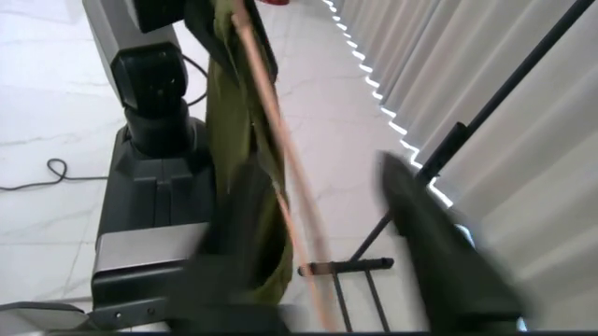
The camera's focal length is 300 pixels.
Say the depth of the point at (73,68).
Approx. 1537 mm.
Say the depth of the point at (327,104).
Approx. 1949 mm.
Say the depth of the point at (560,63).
Approx. 1091 mm.
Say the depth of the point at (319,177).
Approx. 1510 mm.
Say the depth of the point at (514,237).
Approx. 1246 mm.
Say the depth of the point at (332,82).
Approx. 2136 mm.
